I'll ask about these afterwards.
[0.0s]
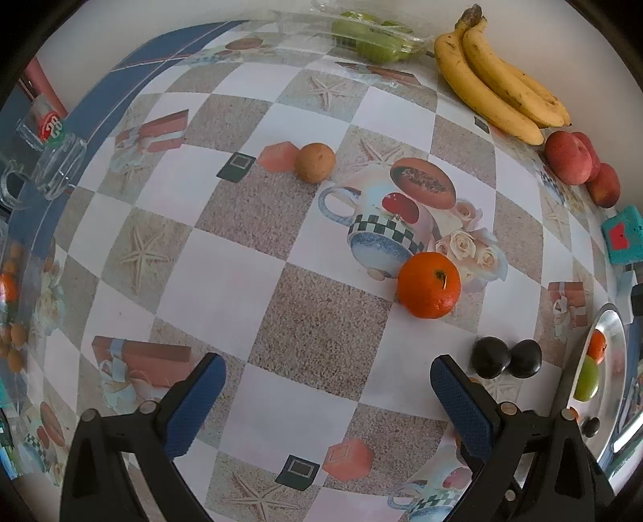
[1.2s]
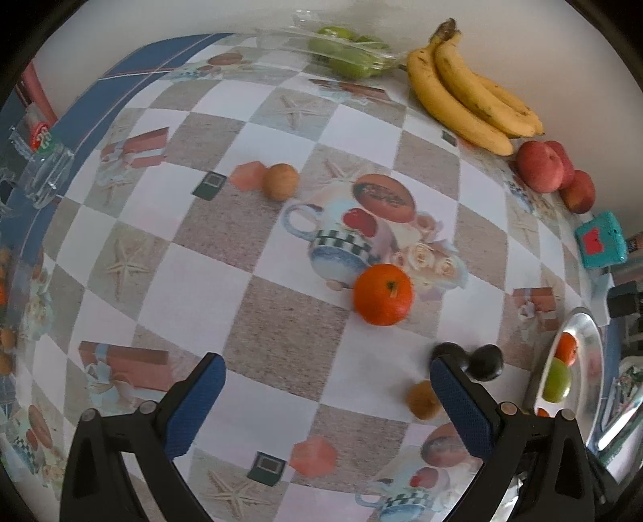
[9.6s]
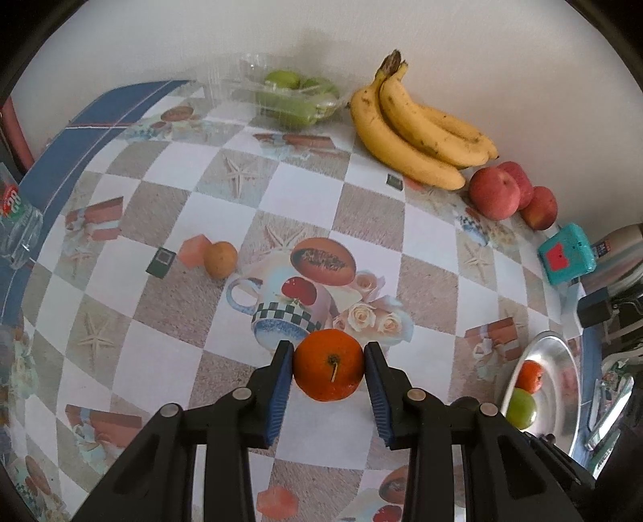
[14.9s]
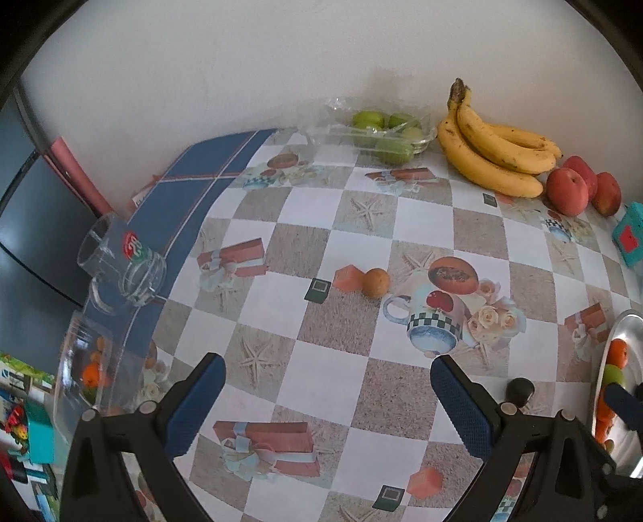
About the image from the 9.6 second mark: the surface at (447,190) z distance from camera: 279 millimeters
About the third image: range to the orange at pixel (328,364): 109 millimeters
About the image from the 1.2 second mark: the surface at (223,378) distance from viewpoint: 101 millimeters
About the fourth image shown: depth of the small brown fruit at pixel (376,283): 211 millimeters
